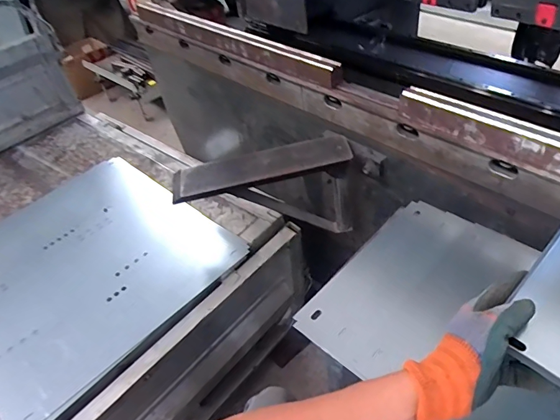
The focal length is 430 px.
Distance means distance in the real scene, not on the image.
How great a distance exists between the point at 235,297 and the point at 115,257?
0.291 m

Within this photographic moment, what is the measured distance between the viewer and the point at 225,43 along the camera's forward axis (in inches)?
44.33

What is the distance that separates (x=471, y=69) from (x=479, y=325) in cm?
83.3

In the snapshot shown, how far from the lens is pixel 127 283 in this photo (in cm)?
95.6

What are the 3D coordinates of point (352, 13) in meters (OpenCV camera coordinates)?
(0.301, -0.808, 1.746)

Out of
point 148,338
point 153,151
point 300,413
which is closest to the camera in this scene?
point 300,413

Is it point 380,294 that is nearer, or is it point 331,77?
point 380,294

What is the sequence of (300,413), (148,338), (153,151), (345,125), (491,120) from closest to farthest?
(300,413) < (491,120) < (148,338) < (345,125) < (153,151)

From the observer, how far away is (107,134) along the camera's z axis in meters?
1.362

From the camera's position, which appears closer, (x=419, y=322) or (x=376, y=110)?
(x=419, y=322)

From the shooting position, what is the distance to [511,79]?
954 millimetres

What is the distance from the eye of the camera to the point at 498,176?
2.431ft

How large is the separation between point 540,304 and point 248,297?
0.672m

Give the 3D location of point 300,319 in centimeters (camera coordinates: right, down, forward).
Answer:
(3.1, 16.3, 63.5)

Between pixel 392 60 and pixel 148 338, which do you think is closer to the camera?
pixel 148 338

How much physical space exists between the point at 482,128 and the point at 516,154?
0.069 metres

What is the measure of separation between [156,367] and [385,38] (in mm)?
995

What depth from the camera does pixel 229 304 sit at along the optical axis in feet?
3.062

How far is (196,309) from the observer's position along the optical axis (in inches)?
35.41

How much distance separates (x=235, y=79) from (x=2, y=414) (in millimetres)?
893

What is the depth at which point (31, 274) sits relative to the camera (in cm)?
99.8

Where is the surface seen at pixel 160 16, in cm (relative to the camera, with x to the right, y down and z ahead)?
(-33.2, -54.3, 122.6)

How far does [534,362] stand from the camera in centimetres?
38.2
